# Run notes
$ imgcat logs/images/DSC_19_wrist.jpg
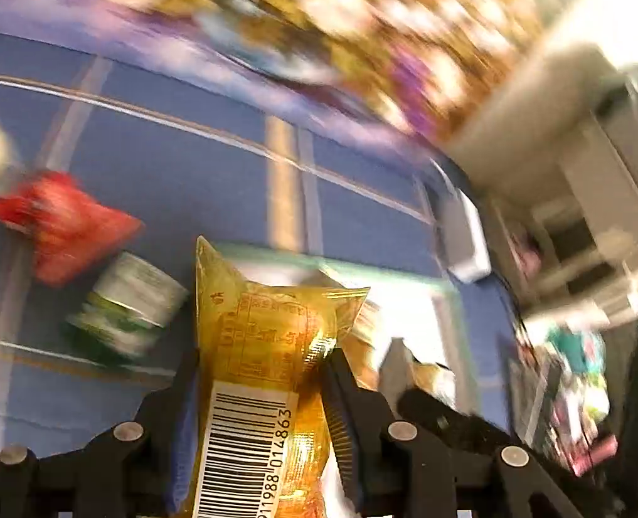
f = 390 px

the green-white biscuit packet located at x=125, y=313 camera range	21 cm.
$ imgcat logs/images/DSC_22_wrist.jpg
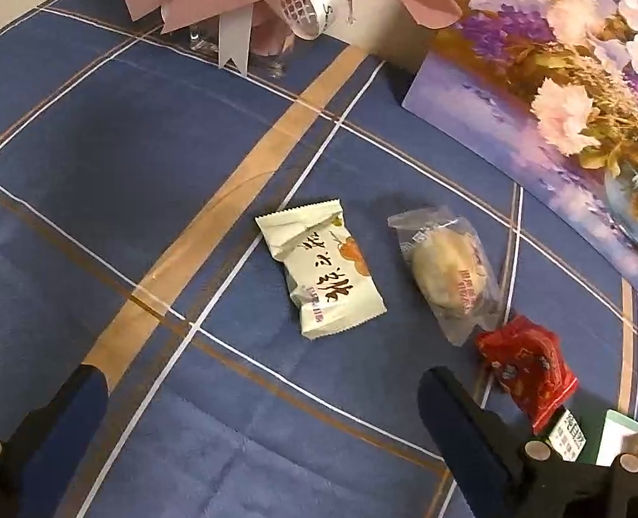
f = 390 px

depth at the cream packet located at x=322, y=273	24 cm.
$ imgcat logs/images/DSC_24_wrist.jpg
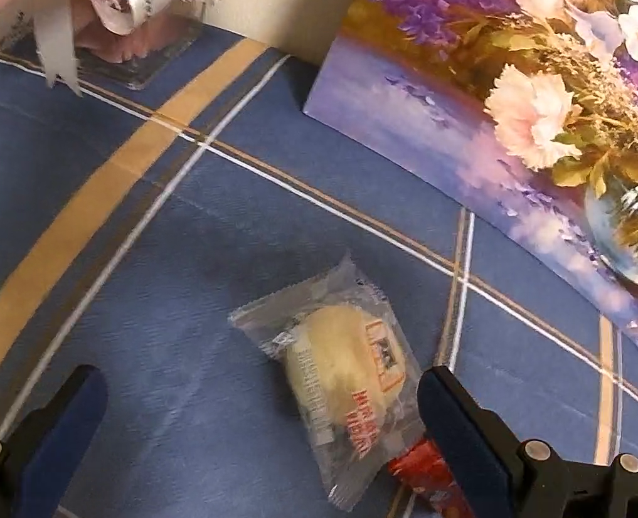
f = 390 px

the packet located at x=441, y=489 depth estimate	16 cm.
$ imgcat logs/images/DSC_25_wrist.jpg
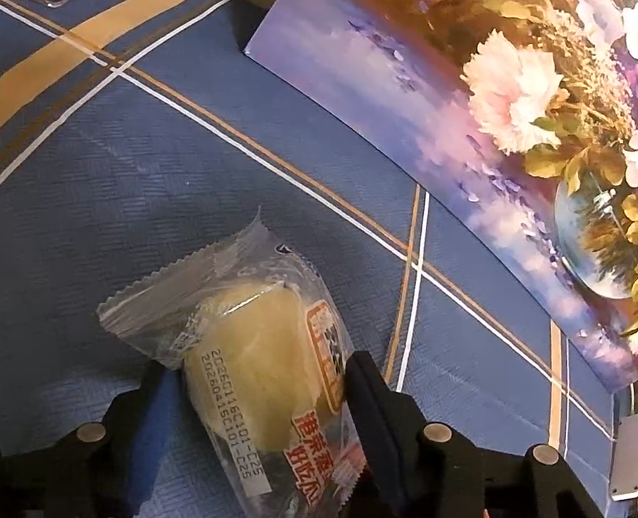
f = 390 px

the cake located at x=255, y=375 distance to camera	10 cm.
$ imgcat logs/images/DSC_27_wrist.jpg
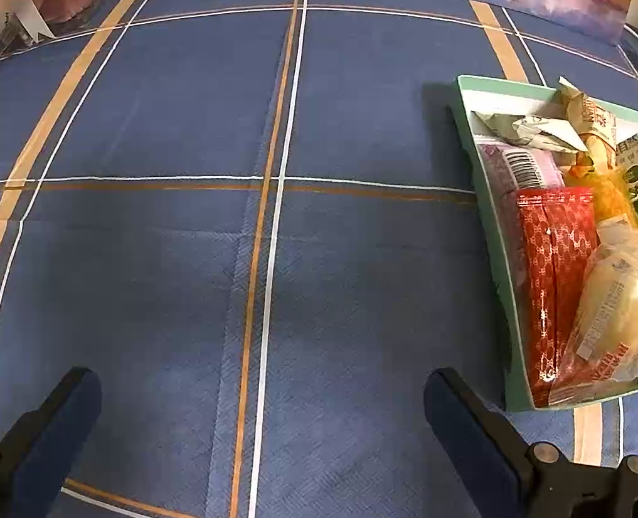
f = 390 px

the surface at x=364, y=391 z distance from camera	20 cm.
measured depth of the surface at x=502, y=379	20 cm.
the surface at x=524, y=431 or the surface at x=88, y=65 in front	The surface at x=524, y=431.
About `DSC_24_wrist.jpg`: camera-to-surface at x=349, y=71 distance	26 cm.
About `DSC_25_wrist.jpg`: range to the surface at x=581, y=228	26 cm.
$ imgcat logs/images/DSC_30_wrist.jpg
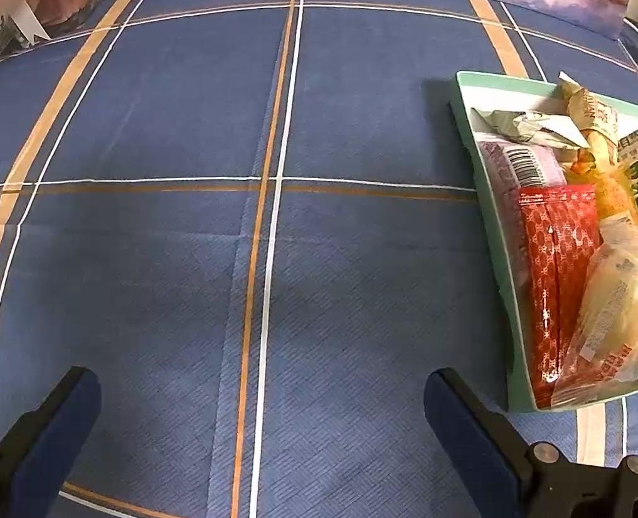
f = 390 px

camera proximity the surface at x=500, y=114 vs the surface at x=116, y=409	The surface at x=116, y=409.
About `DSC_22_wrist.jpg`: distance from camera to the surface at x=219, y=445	19 cm.
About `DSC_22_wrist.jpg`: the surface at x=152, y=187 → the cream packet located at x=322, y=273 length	14 cm.
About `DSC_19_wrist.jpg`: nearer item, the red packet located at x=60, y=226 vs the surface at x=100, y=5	The red packet located at x=60, y=226.
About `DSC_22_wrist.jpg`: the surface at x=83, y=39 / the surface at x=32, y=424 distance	43 cm.
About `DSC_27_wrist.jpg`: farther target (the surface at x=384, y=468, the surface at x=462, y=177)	The surface at x=462, y=177.
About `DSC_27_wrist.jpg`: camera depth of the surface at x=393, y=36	32 cm.
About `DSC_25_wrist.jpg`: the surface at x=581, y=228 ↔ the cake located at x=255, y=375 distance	29 cm.
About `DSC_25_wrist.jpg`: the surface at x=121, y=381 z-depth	11 cm.
